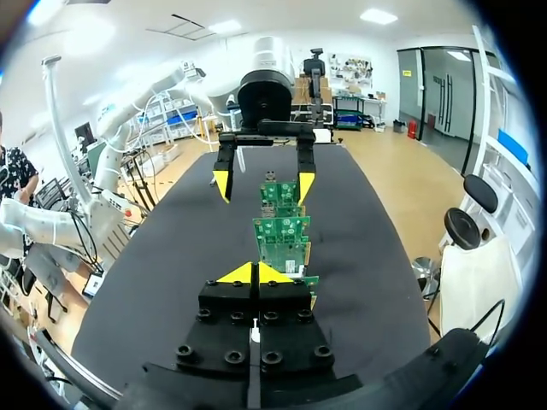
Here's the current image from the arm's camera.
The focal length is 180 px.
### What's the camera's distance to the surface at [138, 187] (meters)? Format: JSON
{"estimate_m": 1.52}

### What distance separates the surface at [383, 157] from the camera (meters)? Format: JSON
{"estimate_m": 2.19}

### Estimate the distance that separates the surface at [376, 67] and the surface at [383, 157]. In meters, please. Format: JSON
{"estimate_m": 2.49}

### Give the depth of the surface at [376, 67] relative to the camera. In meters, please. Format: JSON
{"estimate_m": 2.60}

